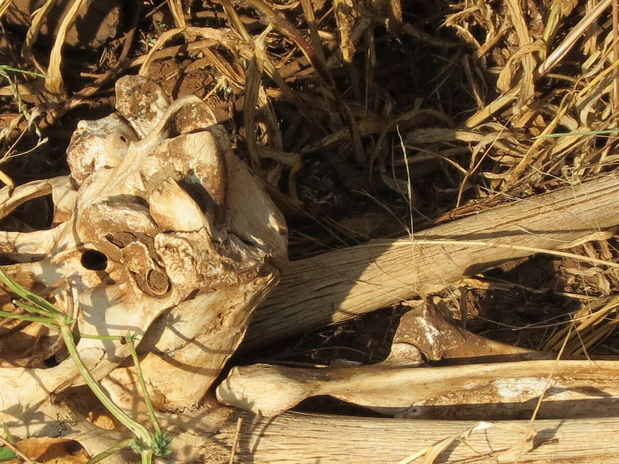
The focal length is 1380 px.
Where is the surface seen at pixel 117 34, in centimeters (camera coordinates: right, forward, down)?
(-42, 303, -43)

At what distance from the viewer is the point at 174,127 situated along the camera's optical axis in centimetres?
231

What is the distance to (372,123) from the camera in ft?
9.65

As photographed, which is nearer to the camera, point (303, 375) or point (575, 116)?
point (303, 375)

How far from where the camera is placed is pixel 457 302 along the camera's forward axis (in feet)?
9.06

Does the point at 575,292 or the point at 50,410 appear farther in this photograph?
the point at 575,292

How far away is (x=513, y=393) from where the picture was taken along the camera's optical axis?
2466mm

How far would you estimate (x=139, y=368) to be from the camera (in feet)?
7.21

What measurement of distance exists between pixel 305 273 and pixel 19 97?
0.74 meters

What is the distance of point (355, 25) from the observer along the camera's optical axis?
117 inches

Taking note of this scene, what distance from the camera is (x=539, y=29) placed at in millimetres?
2946

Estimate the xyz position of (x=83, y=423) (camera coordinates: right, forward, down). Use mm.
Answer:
(-374, 2255, 316)

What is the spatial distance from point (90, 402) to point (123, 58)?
99 cm

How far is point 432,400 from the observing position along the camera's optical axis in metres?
2.48

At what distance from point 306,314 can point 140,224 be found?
1.69 ft

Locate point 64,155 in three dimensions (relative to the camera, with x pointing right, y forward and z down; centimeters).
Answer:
(-52, 292, -16)

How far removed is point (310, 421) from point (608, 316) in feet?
2.30

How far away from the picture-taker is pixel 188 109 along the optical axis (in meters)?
2.31

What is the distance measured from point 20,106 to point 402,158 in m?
0.82

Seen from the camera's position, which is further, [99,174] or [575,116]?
[575,116]

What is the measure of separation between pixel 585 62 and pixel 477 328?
650mm
